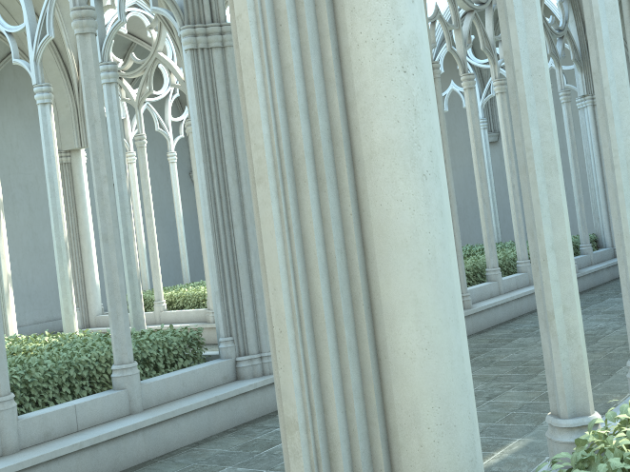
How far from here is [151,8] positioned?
9.35 meters

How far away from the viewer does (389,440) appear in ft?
7.77

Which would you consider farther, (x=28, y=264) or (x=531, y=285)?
(x=28, y=264)

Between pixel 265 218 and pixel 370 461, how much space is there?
0.73 meters

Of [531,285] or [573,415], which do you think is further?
[531,285]

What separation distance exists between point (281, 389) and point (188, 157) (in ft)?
80.7

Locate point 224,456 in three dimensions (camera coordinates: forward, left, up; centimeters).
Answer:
(714, 76, -184)

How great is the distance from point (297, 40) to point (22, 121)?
20.9m

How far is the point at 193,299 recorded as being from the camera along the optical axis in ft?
53.5

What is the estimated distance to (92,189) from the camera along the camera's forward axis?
2332 centimetres

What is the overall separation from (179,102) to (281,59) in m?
24.5

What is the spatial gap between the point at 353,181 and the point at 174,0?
6899 millimetres

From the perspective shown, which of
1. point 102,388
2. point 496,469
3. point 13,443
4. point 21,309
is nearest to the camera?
point 496,469

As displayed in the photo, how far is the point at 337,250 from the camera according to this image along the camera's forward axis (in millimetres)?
2329

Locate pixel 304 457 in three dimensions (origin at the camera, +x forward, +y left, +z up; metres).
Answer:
(2.29, 0.03, -0.59)

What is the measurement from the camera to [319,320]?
7.60ft

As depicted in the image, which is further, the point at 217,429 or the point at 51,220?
the point at 51,220

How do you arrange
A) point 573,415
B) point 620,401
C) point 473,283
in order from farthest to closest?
point 473,283 → point 620,401 → point 573,415

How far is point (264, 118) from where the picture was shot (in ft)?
7.52

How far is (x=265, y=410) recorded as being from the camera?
8588mm

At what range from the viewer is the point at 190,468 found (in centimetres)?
688

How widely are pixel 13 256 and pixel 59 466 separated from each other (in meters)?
15.6

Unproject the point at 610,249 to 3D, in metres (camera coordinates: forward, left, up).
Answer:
(18.76, -6.55, -0.30)
